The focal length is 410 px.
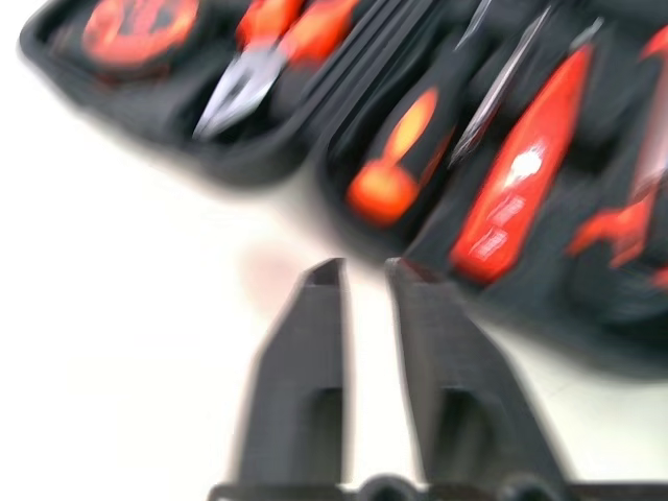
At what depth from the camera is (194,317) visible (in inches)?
5.45

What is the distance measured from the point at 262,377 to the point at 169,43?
153 millimetres

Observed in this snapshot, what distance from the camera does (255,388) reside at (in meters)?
0.06

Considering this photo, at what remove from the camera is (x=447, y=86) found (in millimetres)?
153

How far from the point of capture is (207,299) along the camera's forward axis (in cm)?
14.1

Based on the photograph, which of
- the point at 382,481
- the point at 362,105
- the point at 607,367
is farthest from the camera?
the point at 362,105

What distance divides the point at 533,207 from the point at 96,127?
18.1cm

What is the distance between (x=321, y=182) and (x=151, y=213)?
0.232 ft

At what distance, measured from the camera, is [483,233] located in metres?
0.13

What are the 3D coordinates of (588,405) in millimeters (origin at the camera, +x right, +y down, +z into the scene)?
(75, 46, 120)

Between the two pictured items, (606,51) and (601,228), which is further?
(606,51)

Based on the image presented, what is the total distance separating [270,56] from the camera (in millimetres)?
161

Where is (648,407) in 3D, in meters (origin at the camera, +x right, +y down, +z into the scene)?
(0.092, 0.046, 0.119)

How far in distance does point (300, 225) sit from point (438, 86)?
73 mm

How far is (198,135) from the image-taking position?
14.7cm

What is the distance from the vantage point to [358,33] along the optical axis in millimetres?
161

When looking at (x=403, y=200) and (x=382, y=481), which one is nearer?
(x=382, y=481)

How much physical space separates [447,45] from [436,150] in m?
0.06

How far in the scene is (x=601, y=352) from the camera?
0.12 metres

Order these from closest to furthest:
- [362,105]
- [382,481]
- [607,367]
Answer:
[382,481]
[607,367]
[362,105]

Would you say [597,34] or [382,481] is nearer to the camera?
[382,481]

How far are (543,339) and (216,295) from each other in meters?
0.11

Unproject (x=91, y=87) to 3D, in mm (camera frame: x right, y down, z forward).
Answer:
(-94, -64, 157)
